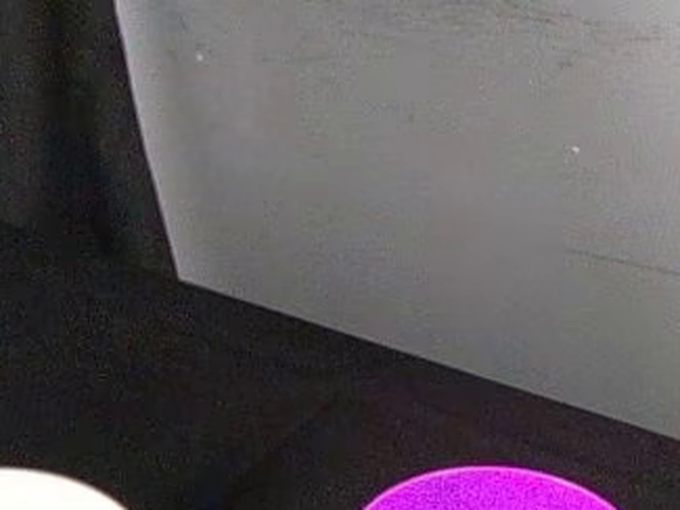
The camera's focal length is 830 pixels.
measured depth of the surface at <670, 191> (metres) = 0.642
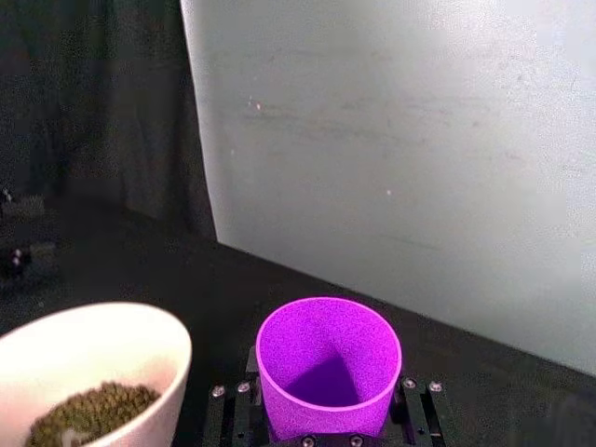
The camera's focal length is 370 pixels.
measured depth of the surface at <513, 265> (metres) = 0.617
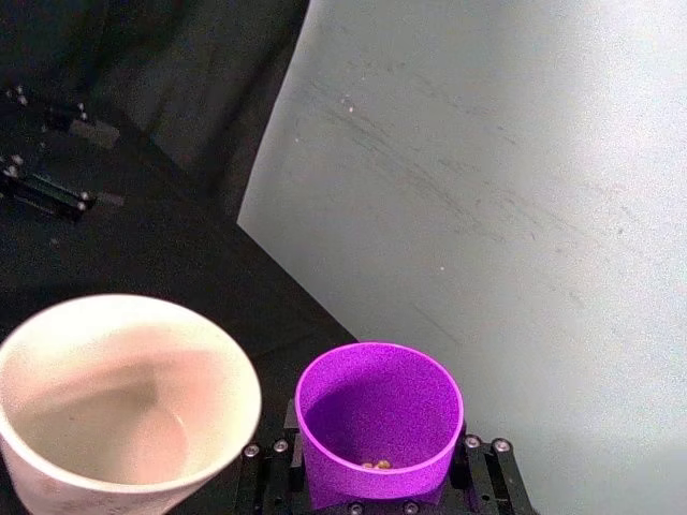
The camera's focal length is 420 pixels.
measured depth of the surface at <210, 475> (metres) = 0.205
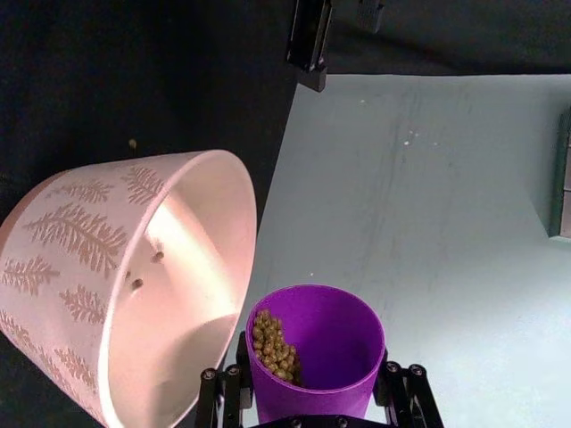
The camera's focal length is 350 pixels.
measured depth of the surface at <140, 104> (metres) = 0.215
